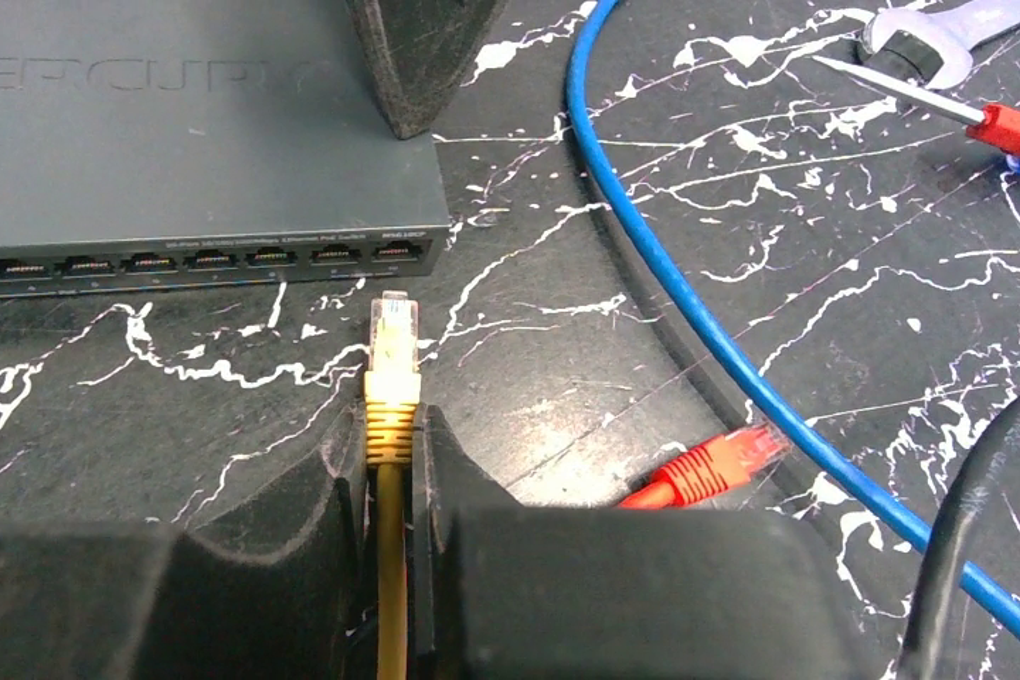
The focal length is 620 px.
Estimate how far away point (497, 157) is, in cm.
19.6
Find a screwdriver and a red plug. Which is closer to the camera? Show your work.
Screwdriver: pixel (995, 123), depth ~ 22.1 cm
Red plug: pixel (720, 463), depth ~ 15.4 cm
Depths: 15.4 < 22.1
Closer: red plug
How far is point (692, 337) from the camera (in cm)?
18.2
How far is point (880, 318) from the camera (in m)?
0.198
